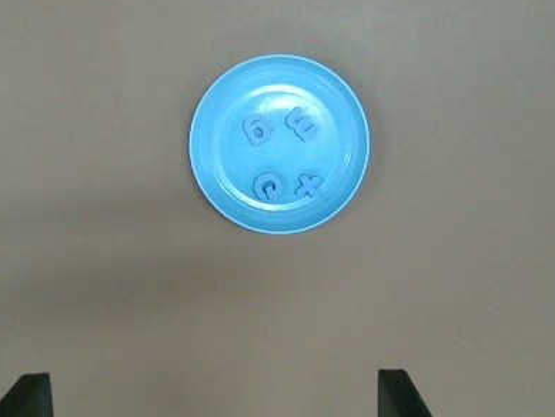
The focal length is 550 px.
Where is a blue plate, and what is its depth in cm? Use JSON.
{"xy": [278, 147], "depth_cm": 62.6}
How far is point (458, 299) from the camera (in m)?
0.652
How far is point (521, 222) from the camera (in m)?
0.636
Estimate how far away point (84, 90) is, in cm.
62.3
